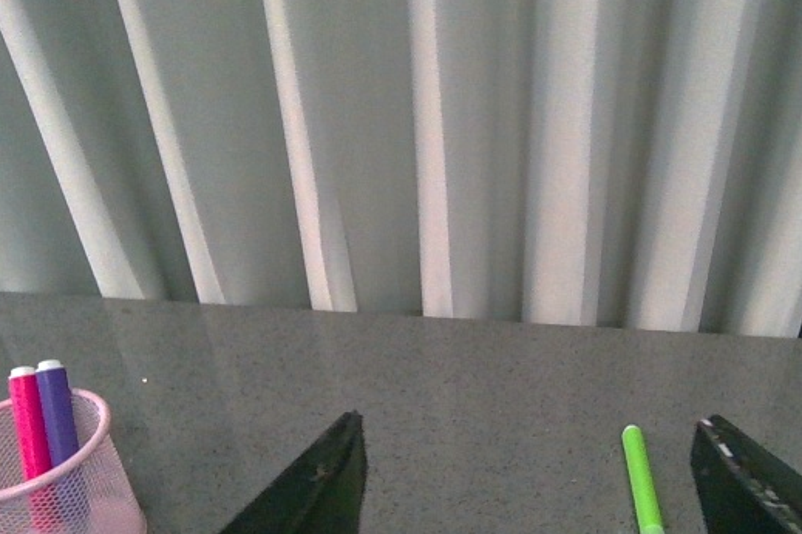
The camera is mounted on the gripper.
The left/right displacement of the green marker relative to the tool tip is 113 mm to the right.
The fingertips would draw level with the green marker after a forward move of 232 mm.
